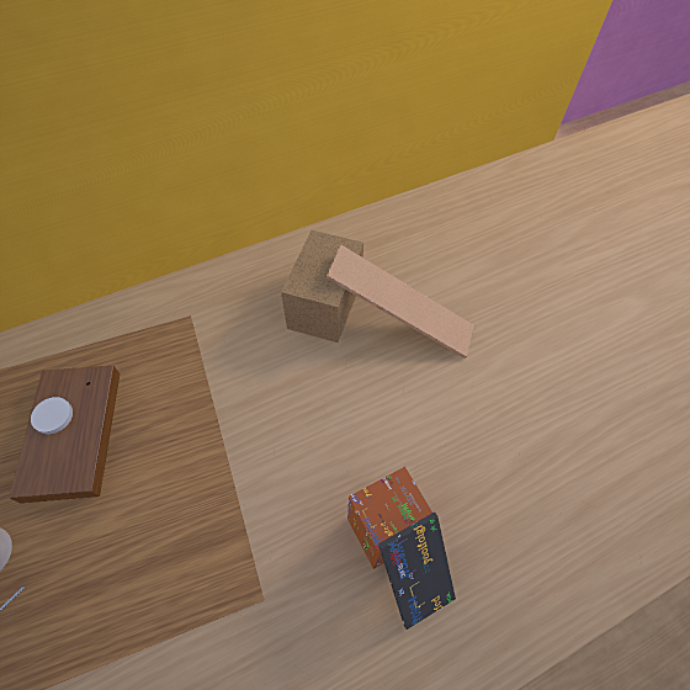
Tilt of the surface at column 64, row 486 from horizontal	1°
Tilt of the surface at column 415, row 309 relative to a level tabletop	26°
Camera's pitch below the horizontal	59°
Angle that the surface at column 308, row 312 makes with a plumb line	0°
